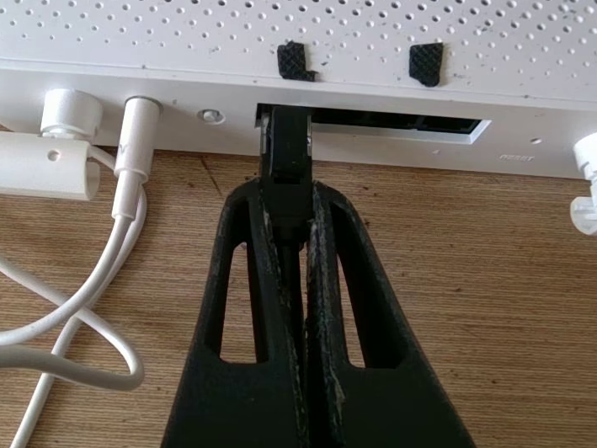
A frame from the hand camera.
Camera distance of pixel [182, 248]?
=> Its depth is about 14.7 centimetres.
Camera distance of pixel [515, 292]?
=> Its depth is about 15.4 centimetres.
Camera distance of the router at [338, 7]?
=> Its depth is about 13.5 centimetres.
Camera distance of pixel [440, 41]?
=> Its depth is about 13.6 centimetres.
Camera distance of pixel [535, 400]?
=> Its depth is about 14.4 centimetres.
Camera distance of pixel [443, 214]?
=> Its depth is about 16.0 centimetres.
